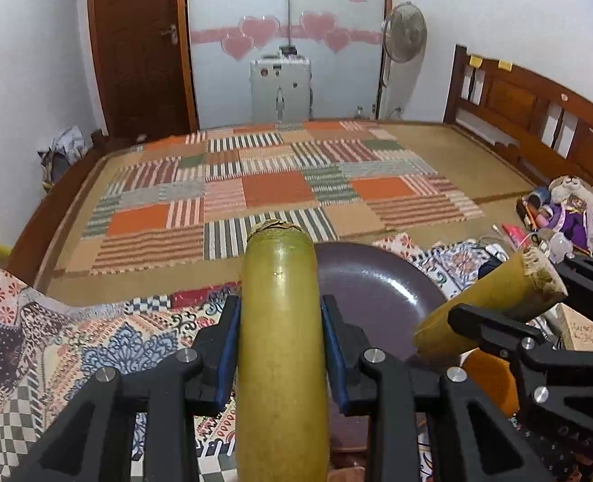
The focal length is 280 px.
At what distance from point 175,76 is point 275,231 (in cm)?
253.2

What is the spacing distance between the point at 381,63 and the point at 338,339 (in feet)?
7.158

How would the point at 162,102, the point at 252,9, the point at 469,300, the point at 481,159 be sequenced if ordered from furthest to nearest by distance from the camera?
1. the point at 162,102
2. the point at 252,9
3. the point at 481,159
4. the point at 469,300

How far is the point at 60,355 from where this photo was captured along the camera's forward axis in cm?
18.3

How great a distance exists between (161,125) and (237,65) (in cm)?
103.8

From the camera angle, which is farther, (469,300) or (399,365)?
(469,300)

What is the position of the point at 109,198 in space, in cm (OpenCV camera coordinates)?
(-59.0, -13.0, 72.0)

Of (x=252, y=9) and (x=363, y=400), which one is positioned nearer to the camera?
(x=363, y=400)

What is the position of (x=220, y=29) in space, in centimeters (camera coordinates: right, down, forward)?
(-48.5, -141.2, 139.1)

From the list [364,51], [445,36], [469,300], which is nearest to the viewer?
[469,300]

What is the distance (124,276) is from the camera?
499 mm

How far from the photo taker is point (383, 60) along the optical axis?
5.116 ft

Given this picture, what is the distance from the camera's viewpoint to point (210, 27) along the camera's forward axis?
4.479 ft

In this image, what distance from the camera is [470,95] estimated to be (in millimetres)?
1165

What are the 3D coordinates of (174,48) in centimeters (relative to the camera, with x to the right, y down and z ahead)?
(-101.8, -164.0, 176.0)

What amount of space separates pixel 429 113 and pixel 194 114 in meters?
1.637

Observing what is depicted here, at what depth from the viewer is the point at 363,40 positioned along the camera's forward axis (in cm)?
164.7

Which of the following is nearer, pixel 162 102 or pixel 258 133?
pixel 258 133

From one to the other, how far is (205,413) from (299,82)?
1.685 m

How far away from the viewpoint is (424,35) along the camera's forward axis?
1261mm

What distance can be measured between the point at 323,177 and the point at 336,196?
0.104 metres

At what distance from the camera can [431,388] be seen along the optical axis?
0.067m

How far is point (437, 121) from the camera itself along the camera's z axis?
151.8cm
